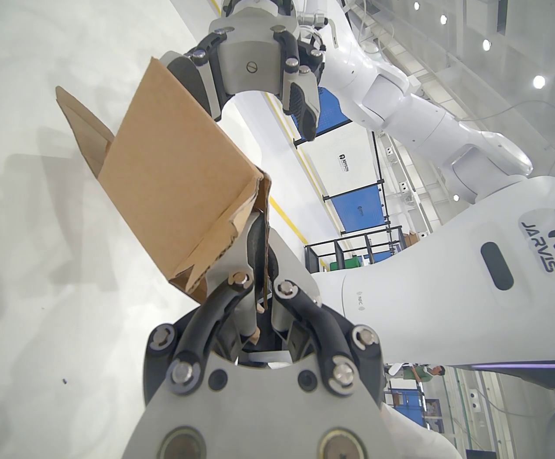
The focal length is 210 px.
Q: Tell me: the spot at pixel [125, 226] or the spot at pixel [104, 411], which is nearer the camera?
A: The spot at pixel [104, 411].
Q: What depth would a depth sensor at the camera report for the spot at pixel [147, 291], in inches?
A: About 9.3 inches.
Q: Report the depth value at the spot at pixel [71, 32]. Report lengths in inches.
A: About 8.0 inches.
